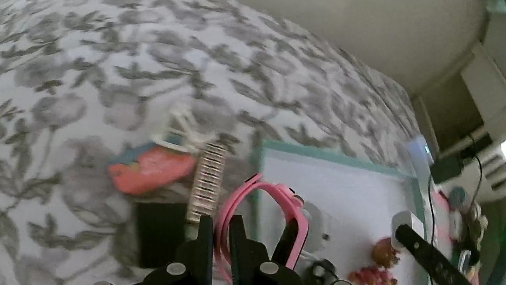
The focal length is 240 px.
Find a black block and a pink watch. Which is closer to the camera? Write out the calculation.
Black block: pixel (160, 232), depth ≈ 16.8 cm
Pink watch: pixel (281, 199), depth ≈ 12.7 cm
Depths: 12.7 < 16.8
Answer: pink watch
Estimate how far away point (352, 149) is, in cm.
30.0
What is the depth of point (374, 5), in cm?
34.6
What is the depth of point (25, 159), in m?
0.179
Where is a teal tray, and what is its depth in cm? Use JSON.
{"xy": [334, 157], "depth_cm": 24.6}
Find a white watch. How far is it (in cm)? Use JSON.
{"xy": [316, 225], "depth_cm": 20.5}
